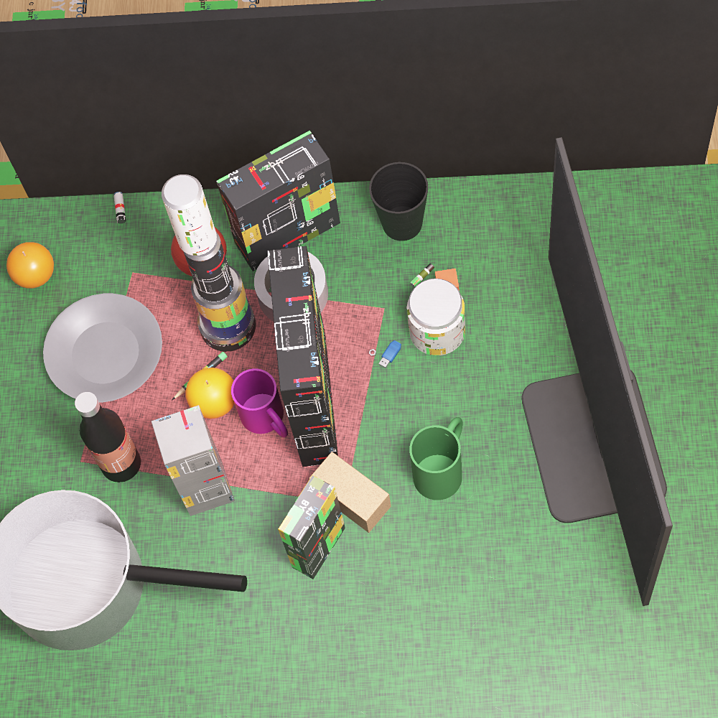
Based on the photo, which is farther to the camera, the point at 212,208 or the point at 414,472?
the point at 212,208

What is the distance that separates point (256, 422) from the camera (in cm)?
242.2

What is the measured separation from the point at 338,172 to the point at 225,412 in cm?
69.2

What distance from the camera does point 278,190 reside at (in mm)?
2421

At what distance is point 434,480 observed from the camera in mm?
2328

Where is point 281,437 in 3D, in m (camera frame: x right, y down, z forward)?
(-0.113, 0.115, 2.458)

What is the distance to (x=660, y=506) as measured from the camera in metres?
1.945

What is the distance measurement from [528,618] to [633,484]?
1.045 feet

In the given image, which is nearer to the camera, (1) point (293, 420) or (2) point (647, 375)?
(1) point (293, 420)

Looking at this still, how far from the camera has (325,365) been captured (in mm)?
2393

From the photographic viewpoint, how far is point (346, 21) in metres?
2.569

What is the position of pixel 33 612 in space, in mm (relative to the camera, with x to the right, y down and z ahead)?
(-461, 358, 2373)

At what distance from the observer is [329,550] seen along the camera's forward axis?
2.370m

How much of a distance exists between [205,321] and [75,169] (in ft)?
2.098

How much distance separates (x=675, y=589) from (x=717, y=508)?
0.135 meters

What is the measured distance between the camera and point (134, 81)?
2.709m

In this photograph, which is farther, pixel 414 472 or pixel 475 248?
pixel 475 248
